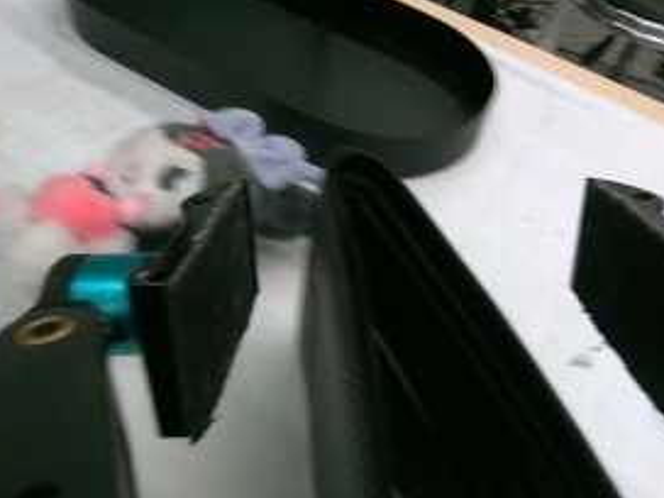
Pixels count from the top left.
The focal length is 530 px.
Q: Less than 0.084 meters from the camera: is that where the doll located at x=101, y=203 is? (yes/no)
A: No.
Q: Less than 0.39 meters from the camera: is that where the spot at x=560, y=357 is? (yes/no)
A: Yes.
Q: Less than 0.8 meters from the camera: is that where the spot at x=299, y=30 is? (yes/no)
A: Yes.
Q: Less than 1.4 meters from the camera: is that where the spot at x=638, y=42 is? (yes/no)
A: Yes.
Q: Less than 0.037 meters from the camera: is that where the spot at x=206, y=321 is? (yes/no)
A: No.
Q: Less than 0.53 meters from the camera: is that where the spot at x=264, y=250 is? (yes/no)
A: Yes.
